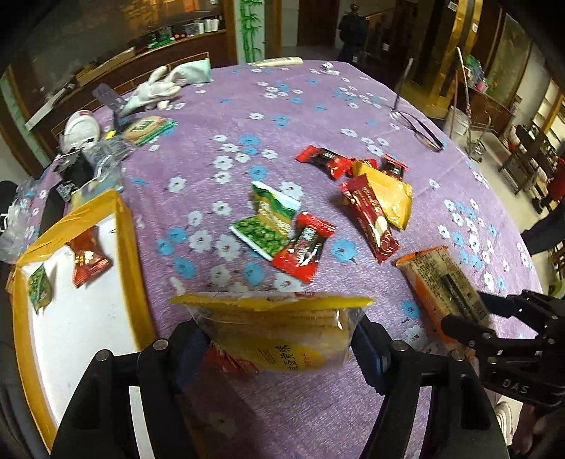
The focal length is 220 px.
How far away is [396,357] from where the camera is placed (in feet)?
0.212

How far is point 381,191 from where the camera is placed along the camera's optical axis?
20.3 cm

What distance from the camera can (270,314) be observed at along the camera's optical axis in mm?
78

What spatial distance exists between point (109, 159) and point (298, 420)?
1.293 feet

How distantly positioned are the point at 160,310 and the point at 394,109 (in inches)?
20.01

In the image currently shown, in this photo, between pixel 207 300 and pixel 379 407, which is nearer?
pixel 207 300

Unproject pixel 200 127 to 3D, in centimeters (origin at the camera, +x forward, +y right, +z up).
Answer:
(29.2, -12.5, 18.4)

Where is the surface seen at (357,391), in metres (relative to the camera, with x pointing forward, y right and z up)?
(0.138, 0.063, -0.119)

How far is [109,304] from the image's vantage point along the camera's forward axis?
6.42 inches

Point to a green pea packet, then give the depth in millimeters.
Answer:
(265, 222), 180 millimeters

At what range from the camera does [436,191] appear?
0.805 ft

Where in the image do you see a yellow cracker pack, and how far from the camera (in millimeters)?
[278,335], 81 millimeters

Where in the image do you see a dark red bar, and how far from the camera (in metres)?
[371,219], 0.191 metres

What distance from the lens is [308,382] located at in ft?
0.467

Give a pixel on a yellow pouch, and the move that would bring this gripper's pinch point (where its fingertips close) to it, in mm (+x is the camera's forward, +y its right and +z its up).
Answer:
(388, 197), offset (72, 115, 83)

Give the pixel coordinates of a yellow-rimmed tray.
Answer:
(127,247)

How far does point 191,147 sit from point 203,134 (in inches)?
1.33

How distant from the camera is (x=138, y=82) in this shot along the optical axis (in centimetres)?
65.4

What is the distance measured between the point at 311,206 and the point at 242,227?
0.081 meters

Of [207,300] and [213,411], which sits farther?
[213,411]

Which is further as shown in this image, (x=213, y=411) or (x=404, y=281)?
(x=404, y=281)

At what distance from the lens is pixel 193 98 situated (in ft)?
1.141

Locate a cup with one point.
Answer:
(81,123)
